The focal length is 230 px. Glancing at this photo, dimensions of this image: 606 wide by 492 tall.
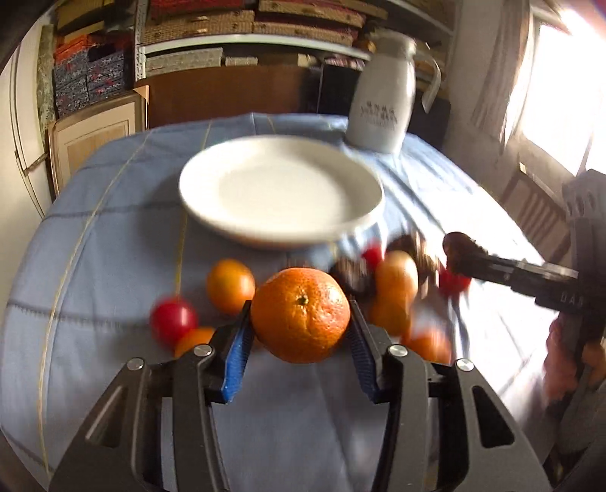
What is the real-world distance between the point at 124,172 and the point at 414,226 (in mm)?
473

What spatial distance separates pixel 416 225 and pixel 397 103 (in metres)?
0.295

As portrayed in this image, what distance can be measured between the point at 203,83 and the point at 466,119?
61.10 inches

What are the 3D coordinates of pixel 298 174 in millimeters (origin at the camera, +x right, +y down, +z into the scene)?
(-3, -110, 331)

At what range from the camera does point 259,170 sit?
1.069 feet

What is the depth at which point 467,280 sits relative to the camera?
0.633 feet

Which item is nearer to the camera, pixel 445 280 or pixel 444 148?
pixel 445 280

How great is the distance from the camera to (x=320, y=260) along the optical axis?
22.4 cm

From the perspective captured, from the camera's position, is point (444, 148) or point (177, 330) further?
point (444, 148)

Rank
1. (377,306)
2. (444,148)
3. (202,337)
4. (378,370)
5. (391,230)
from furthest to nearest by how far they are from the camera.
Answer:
(444,148) → (391,230) → (377,306) → (202,337) → (378,370)

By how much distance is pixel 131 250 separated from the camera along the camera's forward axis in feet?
0.655

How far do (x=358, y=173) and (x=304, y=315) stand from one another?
275mm

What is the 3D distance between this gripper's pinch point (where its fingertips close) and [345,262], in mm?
81

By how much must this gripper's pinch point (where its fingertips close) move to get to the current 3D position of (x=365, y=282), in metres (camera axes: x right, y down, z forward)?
(0.055, -0.007, 0.059)

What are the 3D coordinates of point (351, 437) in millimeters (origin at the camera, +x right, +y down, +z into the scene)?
(34, 126, 115)

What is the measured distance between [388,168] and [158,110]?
1.075 metres

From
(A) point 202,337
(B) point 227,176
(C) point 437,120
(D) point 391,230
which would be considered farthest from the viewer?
(C) point 437,120

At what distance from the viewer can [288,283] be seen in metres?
0.104

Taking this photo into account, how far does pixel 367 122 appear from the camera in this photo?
0.434 metres

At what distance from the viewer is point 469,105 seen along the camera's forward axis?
0.985 m

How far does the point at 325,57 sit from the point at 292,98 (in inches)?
13.92

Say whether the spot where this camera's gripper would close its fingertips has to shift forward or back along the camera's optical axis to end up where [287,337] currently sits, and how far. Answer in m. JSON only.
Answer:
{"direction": "back", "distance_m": 0.040}

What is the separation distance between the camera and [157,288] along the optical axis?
0.579 feet

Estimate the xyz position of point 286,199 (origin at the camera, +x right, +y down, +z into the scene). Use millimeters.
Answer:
(-17, -62, 284)

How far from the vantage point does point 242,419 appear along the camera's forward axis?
0.389 feet

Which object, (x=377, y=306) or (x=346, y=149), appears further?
(x=346, y=149)

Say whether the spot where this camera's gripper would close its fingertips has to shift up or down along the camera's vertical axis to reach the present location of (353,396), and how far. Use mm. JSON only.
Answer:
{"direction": "down", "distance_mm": 69}
